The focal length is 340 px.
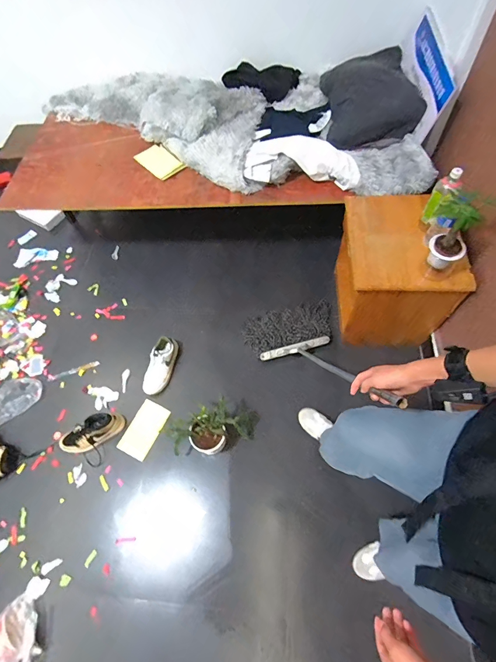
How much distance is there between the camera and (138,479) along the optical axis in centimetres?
132.0

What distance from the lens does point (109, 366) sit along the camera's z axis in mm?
1533

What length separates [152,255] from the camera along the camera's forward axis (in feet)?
5.593

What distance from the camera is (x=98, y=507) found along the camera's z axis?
127.6cm

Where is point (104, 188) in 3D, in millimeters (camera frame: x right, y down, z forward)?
(-615, -610, 1433)

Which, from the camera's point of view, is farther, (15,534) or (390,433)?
(15,534)

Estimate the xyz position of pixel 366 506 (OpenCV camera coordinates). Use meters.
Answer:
(0.418, 0.621, 1.188)

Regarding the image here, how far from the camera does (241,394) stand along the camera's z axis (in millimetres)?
1520

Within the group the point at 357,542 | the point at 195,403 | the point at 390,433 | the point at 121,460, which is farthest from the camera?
the point at 195,403

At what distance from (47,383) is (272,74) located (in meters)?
1.729

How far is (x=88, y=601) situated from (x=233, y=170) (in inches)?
64.41

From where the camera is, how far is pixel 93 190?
1434 millimetres

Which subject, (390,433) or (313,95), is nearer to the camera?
(390,433)

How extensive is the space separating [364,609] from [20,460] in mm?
1394

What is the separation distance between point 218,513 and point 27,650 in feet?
2.298

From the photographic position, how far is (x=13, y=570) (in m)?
1.181

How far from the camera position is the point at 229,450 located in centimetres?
133.8

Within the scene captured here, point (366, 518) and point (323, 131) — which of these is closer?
point (366, 518)

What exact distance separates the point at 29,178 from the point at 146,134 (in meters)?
0.539

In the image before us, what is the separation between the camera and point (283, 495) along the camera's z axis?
1283mm

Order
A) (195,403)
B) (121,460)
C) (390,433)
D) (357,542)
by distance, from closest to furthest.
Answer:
(390,433), (357,542), (121,460), (195,403)

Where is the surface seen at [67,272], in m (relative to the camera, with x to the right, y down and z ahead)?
(-0.936, -0.305, 1.745)

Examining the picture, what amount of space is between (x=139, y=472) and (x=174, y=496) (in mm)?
171
